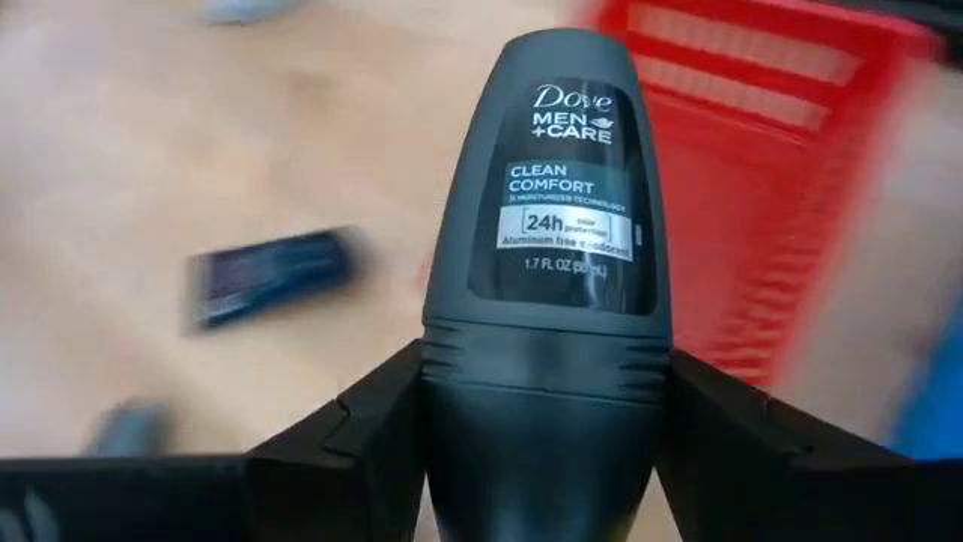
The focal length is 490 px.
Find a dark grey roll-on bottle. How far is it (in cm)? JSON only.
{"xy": [546, 318], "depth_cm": 8.0}
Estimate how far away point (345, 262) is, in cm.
23.9
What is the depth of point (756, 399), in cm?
7.4
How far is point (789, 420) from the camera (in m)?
0.07
